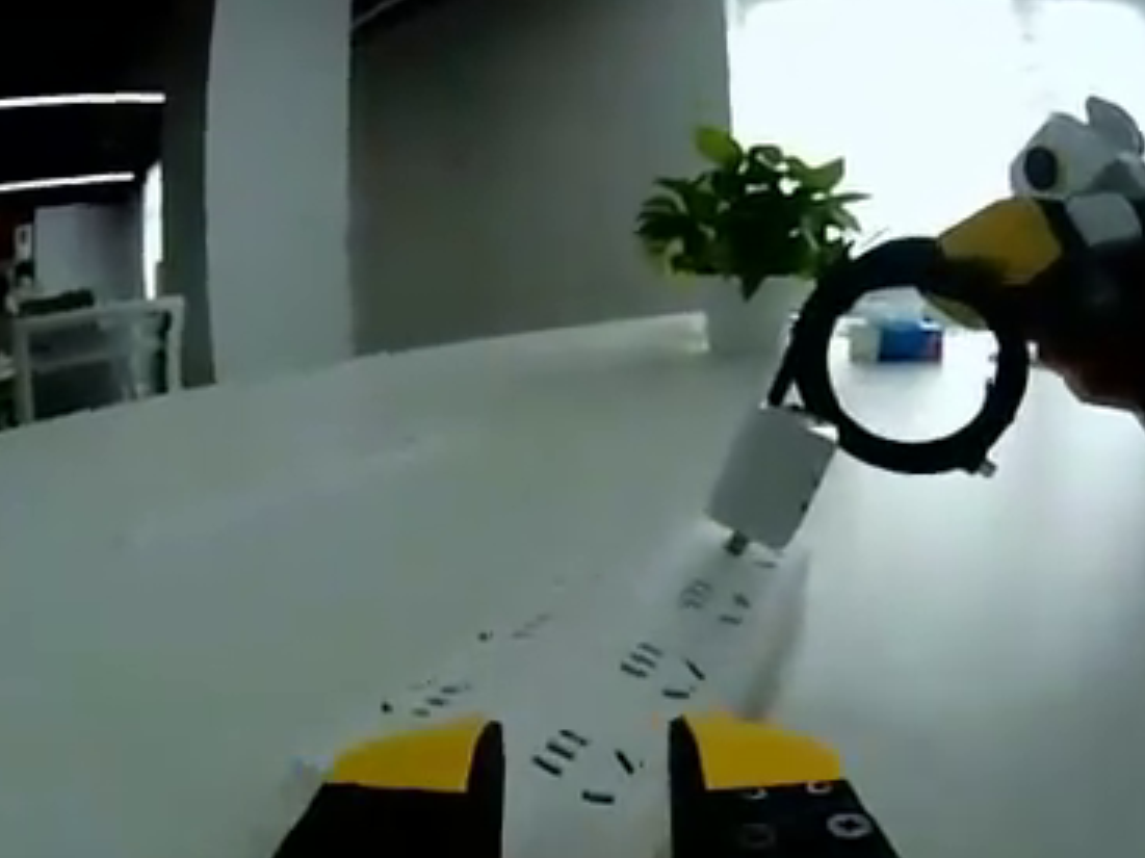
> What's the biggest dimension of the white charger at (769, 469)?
around 5.3 cm
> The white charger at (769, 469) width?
around 3.6 cm
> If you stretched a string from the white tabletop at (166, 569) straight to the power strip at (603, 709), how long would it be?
around 25.5 cm
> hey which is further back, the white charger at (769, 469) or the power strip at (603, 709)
the white charger
